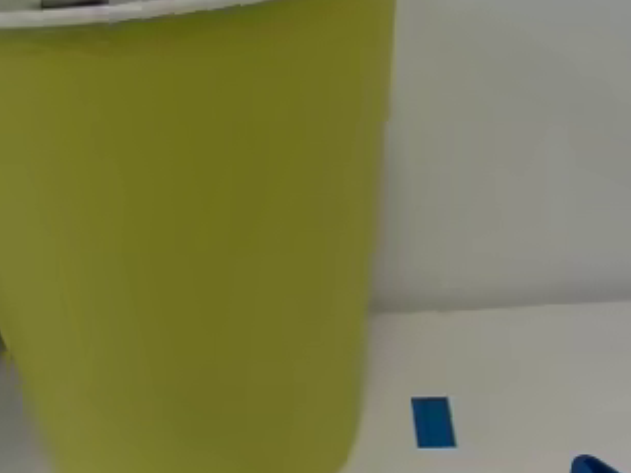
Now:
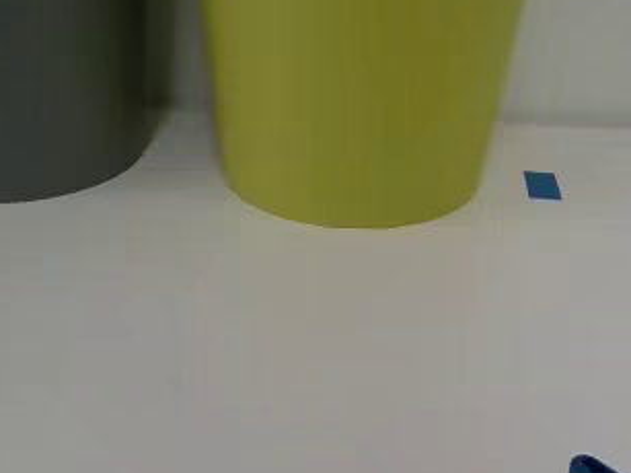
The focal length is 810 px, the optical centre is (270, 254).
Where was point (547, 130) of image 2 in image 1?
[442, 315]
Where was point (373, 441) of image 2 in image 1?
out of view
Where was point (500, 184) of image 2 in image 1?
[385, 415]
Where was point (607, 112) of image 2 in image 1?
[508, 284]
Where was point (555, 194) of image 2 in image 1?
[448, 434]
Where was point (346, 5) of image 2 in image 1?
[138, 309]
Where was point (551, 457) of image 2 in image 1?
out of view
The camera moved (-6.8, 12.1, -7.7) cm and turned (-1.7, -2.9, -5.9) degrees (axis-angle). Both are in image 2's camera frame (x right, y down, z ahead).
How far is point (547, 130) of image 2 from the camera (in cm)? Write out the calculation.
In image 1: (442, 315)
Lens distortion: small
With the camera's turn undone = (442, 315) rotated by (1.7, 2.9, 5.9) degrees = (479, 311)
Shift in y = 311 - 130 = 181 px
Pixels from centre = 311 - 254 = 57 px
Depth = (focal length * move down - pixels from centre * move ahead) / shift = (810 * 12.1 - 57 * (-7.7)) / 181 = (9801 - (-438.9)) / 181 = 10239.9 / 181 = 56.6 cm
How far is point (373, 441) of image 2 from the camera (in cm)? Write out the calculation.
In image 1: out of view, so can't triangulate
Depth: about 29.5 cm
